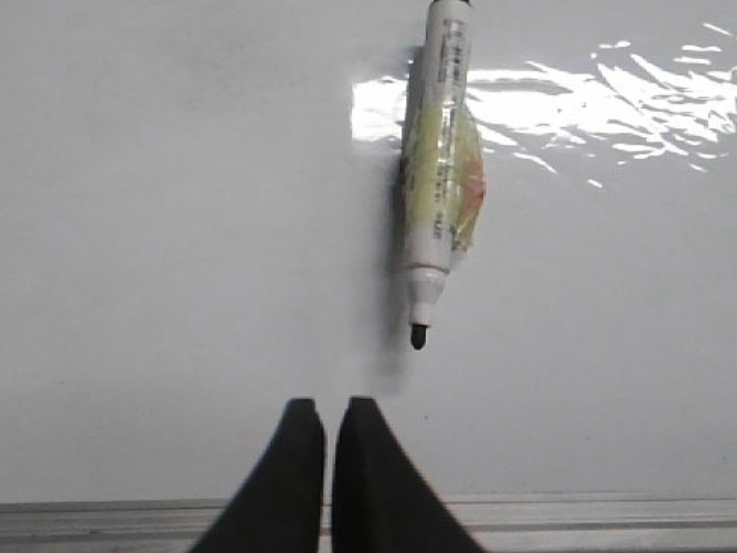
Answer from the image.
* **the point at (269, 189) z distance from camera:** 26.6 centimetres
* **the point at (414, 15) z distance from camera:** 29.0 centimetres
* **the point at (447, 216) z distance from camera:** 24.5 centimetres
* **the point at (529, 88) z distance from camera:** 28.5 centimetres
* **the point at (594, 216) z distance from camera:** 27.4 centimetres
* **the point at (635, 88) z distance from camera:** 28.9 centimetres
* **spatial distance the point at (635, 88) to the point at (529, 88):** 4.1 centimetres
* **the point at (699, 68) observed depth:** 29.5 centimetres
